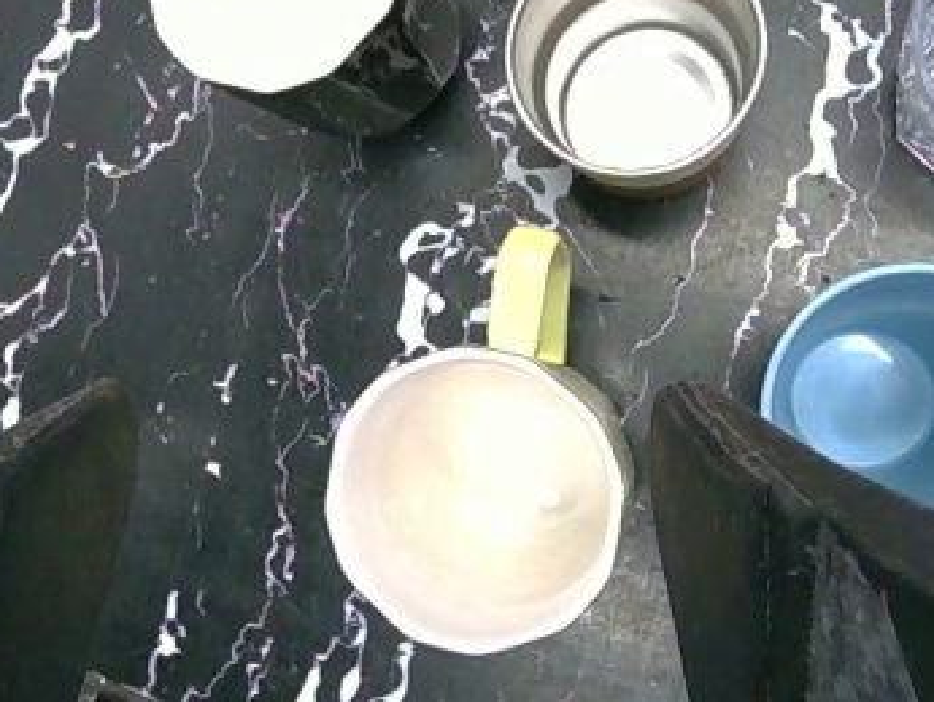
### If the arm reached for the image centre instead of the blue cup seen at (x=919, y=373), which way would it need to shift to reach the blue cup, left or right?
Right.

### With 12 o'clock as straight ahead, which is closer to the direction of the blue cup for a viewer at the camera looking where it looks: 3 o'clock or 9 o'clock?
3 o'clock.

